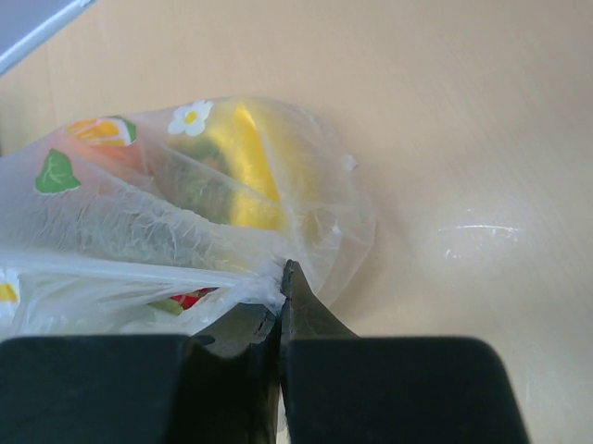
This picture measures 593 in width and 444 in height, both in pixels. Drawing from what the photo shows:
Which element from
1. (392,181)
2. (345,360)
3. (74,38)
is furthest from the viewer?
(74,38)

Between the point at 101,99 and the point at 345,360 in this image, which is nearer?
the point at 345,360

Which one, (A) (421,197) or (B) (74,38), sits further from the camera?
(B) (74,38)

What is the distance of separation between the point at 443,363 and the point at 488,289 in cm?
23.7

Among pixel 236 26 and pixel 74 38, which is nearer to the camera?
pixel 236 26

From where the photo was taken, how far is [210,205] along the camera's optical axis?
0.857ft

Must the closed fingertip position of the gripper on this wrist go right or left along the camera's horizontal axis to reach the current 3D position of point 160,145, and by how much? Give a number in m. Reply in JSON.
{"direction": "left", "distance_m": 0.101}

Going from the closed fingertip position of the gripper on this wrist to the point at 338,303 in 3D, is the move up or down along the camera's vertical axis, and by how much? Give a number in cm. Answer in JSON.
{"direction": "down", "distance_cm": 4.0}

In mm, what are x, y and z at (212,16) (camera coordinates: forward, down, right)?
(379, -218, -90)

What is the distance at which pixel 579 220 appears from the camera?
22.7 centimetres

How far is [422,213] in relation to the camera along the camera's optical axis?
0.864ft

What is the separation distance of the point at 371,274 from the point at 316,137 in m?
0.113

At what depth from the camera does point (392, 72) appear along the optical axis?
0.959ft

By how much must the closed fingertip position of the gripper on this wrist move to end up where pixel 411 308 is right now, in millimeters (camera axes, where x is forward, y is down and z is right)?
(105, 39, 84)

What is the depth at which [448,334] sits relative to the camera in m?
0.243

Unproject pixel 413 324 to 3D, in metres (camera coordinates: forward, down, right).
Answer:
(0.252, 0.069, 0.080)

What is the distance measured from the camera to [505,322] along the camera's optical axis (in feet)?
0.760

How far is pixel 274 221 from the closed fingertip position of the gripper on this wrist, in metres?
0.092

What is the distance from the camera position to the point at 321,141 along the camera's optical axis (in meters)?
0.286

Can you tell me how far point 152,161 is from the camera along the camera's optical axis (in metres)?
0.278

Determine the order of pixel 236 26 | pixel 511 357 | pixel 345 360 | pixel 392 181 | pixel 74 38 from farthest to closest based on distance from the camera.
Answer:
pixel 74 38 → pixel 236 26 → pixel 392 181 → pixel 511 357 → pixel 345 360

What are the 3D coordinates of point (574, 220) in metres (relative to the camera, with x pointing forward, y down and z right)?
(0.228, -0.003, 0.173)

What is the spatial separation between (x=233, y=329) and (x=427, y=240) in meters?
0.206

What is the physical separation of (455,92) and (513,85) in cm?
3.8

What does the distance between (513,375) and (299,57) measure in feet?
0.971

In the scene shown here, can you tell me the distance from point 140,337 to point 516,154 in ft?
0.901

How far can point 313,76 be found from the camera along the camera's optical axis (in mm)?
319
